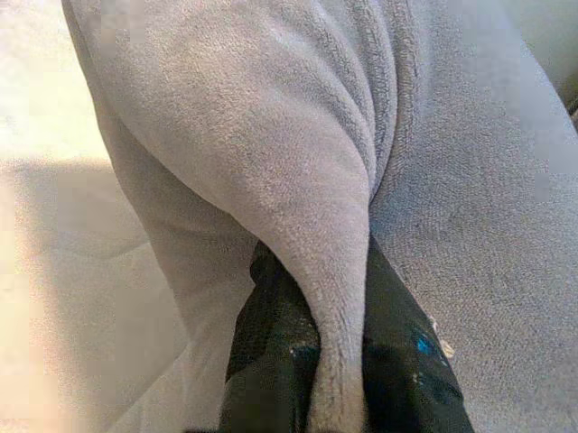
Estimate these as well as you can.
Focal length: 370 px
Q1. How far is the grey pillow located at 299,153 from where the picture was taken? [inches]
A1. 2.6

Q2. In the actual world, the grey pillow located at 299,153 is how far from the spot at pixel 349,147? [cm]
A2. 1.4

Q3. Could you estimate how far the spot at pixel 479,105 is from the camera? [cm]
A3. 10.2

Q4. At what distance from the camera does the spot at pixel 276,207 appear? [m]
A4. 0.063

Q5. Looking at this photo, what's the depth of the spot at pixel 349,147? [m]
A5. 0.075

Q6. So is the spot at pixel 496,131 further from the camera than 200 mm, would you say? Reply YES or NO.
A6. NO

